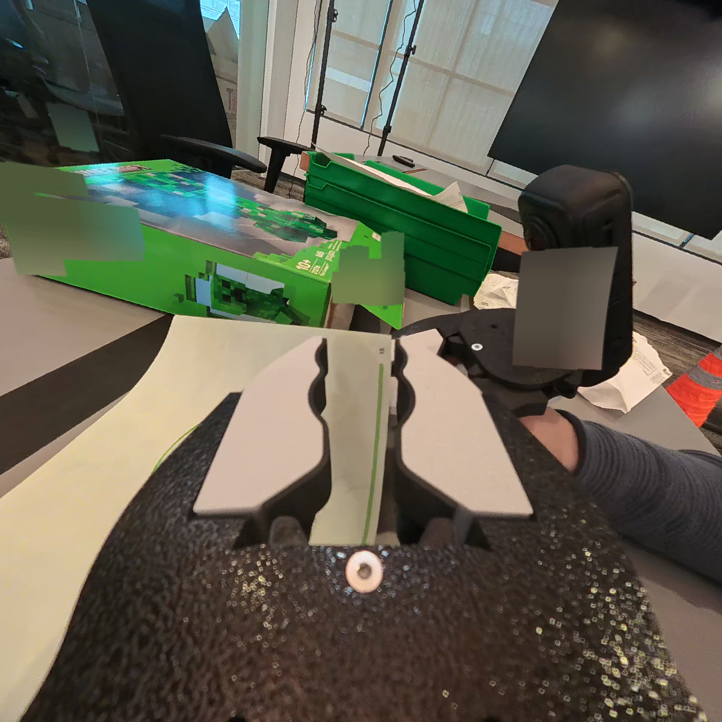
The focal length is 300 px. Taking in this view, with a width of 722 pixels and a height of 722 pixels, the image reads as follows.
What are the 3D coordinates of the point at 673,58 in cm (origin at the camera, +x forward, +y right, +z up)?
(176.0, 181.6, 175.5)

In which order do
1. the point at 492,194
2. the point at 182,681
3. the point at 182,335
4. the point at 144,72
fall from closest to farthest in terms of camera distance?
the point at 182,681, the point at 182,335, the point at 144,72, the point at 492,194

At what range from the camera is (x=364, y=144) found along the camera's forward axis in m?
3.561

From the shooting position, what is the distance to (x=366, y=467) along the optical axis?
169mm

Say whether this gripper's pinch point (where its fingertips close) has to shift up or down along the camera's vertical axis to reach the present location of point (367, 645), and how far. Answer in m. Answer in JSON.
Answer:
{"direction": "down", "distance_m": 0.048}

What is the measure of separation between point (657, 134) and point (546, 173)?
9.482 ft

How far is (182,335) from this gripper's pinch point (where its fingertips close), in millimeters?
151

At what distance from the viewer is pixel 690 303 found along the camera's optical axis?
3396 mm

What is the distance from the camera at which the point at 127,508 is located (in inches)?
2.46

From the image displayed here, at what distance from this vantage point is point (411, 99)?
10.766ft

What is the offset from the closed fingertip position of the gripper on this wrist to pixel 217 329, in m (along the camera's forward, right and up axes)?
(0.064, -0.099, 0.013)

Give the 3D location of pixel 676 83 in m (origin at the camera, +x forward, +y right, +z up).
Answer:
(1.804, 1.880, 1.651)

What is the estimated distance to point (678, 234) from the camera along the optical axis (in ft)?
10.528

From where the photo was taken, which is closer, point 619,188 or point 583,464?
point 619,188

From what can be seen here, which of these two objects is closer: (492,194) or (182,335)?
(182,335)

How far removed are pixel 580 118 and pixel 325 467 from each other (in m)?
2.891

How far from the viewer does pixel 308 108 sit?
351.1cm

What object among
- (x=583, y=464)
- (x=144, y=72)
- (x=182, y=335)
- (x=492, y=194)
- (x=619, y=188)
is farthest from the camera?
(x=492, y=194)

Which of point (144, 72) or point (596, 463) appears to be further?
point (144, 72)

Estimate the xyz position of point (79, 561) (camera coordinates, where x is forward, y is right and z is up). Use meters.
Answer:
(0.132, -0.123, -0.087)

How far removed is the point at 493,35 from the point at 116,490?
4368mm

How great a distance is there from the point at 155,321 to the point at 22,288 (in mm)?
103

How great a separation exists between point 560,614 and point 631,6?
9.900ft

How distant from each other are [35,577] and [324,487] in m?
0.147

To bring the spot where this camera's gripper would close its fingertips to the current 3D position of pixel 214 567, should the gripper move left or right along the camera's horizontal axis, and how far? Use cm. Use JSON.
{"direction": "left", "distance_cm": 2.4}

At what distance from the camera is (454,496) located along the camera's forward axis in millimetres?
65

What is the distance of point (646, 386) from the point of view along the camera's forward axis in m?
0.382
